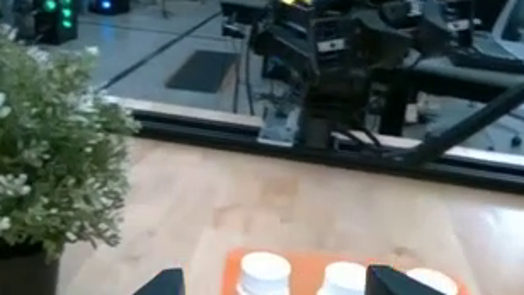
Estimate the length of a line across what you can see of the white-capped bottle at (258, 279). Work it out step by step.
True size ≈ 3.7 cm
Endpoints: (240, 279), (290, 279)
Size in pixels = 290 - 240 = 50 px
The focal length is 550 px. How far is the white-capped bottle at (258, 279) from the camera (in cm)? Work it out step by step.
Distance from the camera = focal length · true size / size in pixels = 550 · 3.7 / 50 = 40.7 cm
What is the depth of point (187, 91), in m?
4.024
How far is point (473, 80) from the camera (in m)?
1.161
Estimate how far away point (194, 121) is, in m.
0.866
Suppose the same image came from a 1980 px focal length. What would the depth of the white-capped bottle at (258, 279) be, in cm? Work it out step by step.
Distance from the camera = focal length · true size / size in pixels = 1980 · 3.7 / 50 = 146.5 cm
